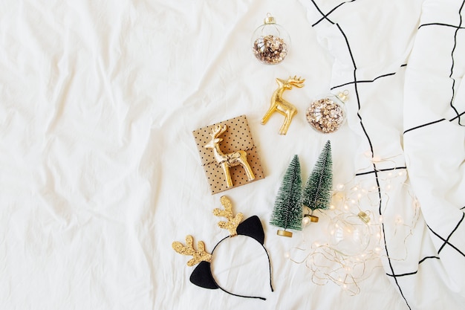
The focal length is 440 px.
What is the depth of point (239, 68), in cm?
90.7
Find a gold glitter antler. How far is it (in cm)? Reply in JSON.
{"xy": [192, 251], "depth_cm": 86.0}
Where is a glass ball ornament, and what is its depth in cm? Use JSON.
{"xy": [270, 42], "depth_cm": 87.1}
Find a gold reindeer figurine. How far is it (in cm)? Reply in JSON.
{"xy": [228, 157], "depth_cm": 84.7}
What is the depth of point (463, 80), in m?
0.852
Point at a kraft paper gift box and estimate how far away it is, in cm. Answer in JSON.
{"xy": [228, 153], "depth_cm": 87.9}
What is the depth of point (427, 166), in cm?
84.3
